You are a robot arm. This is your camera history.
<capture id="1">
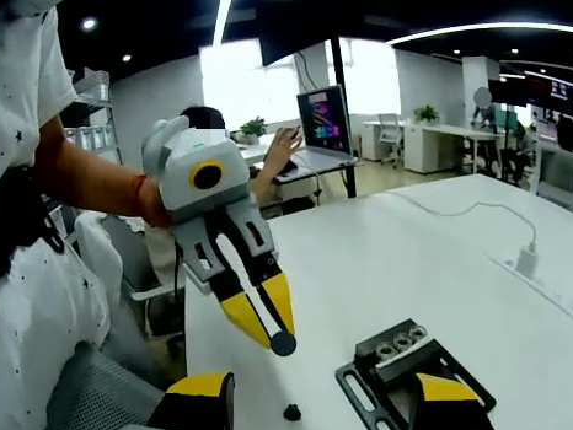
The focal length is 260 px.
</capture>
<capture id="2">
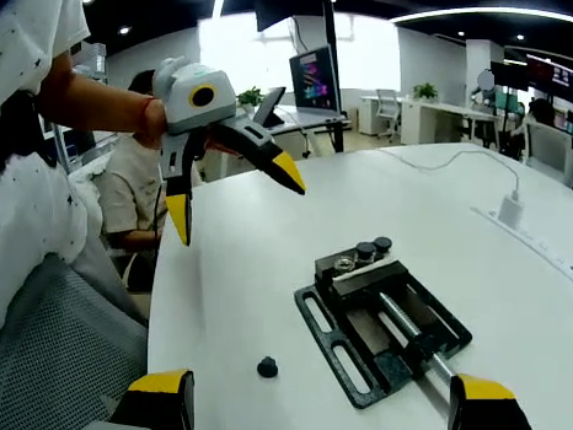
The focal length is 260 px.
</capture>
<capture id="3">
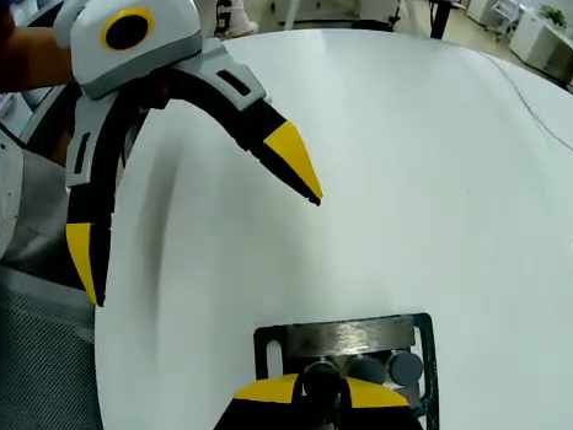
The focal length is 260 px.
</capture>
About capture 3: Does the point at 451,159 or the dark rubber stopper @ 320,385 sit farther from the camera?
point at 451,159
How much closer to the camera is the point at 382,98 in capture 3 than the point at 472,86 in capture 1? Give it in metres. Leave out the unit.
3.26
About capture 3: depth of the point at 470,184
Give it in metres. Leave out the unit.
0.22
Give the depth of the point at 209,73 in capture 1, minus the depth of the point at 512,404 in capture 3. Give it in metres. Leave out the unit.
3.53
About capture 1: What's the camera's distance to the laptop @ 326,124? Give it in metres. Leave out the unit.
0.86
